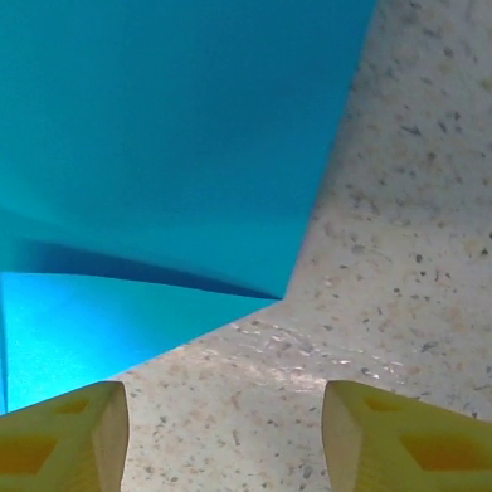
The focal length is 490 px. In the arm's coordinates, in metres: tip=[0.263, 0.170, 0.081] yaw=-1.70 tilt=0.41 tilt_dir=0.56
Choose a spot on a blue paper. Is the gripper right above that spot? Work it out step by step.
Blue paper: pixel (171, 54)
Where the gripper would land: (281, 297)
Error right in the picture ≈ -0.028 m
Error up in the picture ≈ 0.074 m
Picture right, in the arm's axes = (cos(yaw), sin(yaw)) = (cos(-1.70), sin(-1.70)) = (-0.129, -0.992)
Picture up, in the arm's axes = (-sin(yaw), cos(yaw)) = (0.992, -0.129)
Move = error right × picture right + error up × picture up = -0.028 × (-0.129, -0.992) + 0.074 × (0.992, -0.129) = (0.077, 0.018) m
Goal = tip + move = (0.263, 0.170) + (0.077, 0.018) = (0.340, 0.188) m
Length of the move = √(0.077² + 0.018²) = 0.079 m
Lined up (within 0.02 m)? 0.079 ≥ 0.02, so no
